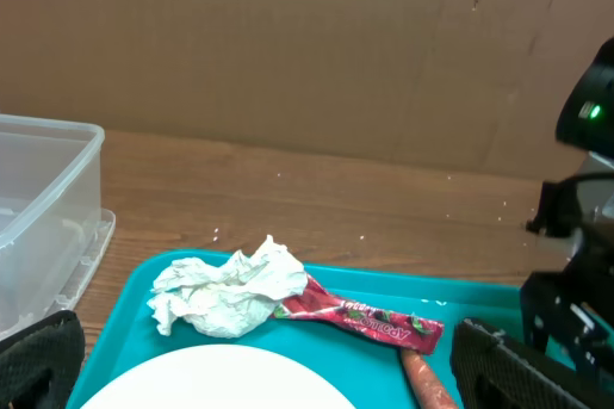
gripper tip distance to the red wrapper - 0.223 m.
